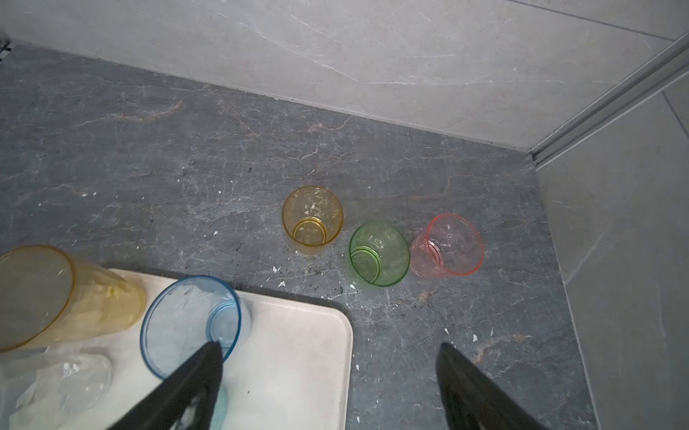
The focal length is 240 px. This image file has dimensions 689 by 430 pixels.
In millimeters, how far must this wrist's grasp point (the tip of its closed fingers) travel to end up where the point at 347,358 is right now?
285

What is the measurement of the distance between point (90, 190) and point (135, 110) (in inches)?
6.34

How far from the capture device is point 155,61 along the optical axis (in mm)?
492

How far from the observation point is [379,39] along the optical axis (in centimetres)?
41.1

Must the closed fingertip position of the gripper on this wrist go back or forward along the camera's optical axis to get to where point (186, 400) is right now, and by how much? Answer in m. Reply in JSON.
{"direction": "back", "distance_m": 0.017}

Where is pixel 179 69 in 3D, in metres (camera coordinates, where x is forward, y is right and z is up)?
(0.497, -0.312, 0.282)

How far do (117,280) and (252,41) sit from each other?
0.412m

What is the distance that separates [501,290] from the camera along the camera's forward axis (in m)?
0.421

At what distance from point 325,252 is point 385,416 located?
0.749ft

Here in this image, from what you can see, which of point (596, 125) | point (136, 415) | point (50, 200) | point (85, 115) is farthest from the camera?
point (596, 125)

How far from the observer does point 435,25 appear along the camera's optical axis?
383mm

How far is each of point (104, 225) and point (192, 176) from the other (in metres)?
0.142

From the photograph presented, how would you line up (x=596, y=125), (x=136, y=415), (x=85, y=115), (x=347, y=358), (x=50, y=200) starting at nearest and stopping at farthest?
(x=136, y=415) → (x=347, y=358) → (x=50, y=200) → (x=85, y=115) → (x=596, y=125)

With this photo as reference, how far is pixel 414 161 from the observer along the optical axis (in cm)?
49.8

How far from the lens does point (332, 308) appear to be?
14.06 inches

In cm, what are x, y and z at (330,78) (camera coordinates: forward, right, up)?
(48.1, -0.2, 25.6)

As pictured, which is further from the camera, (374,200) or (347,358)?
(374,200)

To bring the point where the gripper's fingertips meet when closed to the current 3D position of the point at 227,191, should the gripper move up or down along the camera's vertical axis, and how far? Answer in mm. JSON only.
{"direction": "up", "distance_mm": 90}

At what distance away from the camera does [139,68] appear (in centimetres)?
49.2

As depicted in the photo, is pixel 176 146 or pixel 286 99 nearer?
pixel 176 146

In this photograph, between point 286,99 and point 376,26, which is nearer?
point 376,26

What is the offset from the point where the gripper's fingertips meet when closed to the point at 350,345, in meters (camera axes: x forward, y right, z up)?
(0.248, 0.026, -0.122)

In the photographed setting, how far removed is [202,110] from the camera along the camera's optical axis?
47.3 cm

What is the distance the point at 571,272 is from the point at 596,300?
59 mm

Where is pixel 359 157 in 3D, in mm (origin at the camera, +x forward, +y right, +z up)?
(482, 55, 108)

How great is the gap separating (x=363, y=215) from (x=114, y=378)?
40.5cm

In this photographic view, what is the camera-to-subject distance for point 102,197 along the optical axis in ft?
1.270
